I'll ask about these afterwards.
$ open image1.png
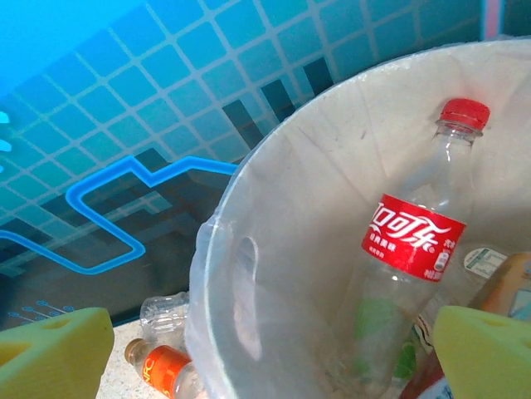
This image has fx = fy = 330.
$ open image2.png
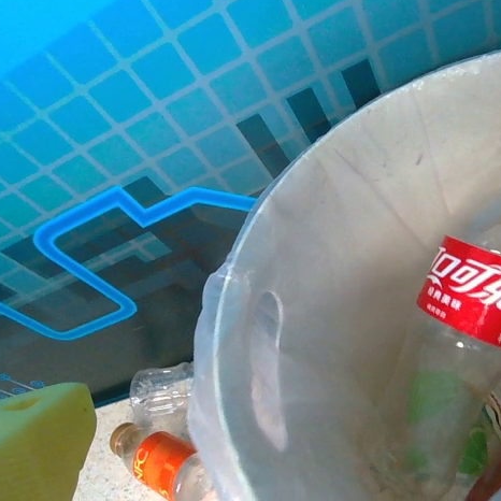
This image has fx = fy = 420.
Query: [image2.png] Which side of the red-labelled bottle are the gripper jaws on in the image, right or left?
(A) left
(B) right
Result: A
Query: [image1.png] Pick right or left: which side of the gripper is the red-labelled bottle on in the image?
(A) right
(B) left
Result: A
